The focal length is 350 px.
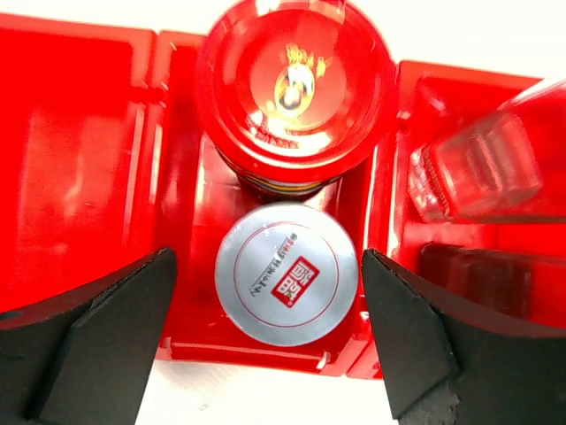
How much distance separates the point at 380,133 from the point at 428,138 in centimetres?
10.6

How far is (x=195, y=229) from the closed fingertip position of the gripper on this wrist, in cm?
10.2

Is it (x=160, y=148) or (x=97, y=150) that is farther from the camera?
(x=97, y=150)

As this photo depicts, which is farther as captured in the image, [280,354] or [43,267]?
[43,267]

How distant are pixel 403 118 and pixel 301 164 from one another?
86 mm

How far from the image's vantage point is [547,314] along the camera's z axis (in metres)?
0.193

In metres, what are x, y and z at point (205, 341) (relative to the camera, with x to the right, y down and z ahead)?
(-0.044, 0.070, 0.197)

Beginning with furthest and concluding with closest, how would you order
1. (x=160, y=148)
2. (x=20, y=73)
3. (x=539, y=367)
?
(x=20, y=73) > (x=160, y=148) > (x=539, y=367)

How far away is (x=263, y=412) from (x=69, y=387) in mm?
195

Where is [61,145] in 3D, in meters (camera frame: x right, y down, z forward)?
(-0.153, -0.050, 0.236)

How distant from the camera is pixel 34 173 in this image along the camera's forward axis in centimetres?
23.5

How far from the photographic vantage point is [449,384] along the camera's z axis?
0.237ft

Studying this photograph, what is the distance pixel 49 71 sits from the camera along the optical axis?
19.3 centimetres

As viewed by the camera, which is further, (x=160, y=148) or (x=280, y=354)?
(x=280, y=354)

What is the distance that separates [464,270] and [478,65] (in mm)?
156

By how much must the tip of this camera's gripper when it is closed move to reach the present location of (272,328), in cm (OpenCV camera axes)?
(0.2, 3.0, -0.4)

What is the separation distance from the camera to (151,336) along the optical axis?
0.123m

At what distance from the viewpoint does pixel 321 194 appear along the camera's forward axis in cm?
23.8

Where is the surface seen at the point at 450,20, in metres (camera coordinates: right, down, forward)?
(0.122, -0.143, 0.250)

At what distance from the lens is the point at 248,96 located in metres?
0.106

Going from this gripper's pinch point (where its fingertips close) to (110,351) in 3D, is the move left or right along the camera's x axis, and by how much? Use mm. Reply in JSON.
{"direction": "left", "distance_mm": 41}

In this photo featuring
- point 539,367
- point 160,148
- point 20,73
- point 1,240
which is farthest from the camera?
point 1,240

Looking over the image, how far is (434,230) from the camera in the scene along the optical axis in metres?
0.243

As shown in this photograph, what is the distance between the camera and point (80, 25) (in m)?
0.167

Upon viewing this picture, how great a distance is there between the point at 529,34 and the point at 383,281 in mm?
251

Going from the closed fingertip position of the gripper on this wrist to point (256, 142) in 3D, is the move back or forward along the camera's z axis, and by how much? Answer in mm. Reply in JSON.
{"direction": "back", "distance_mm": 43}

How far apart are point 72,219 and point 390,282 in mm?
219
